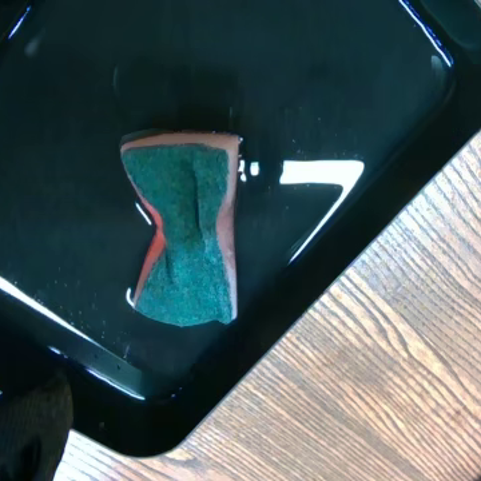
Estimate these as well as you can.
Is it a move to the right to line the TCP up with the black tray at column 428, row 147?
Yep.

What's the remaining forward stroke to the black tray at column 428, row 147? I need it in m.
0.144

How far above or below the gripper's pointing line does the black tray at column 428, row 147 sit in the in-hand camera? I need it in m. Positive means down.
-0.019

